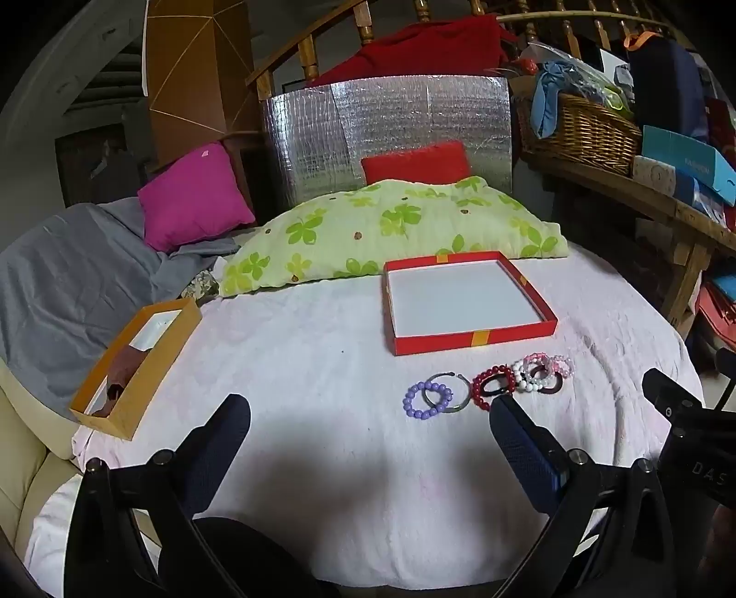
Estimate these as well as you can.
The camera depth at the point at x=476, y=395 is 32 cm.
The camera depth at the point at x=590, y=232 is 91 cm.
The camera depth at the point at x=277, y=106 is 89 cm.
The camera depth at the point at x=406, y=433 is 31 cm.
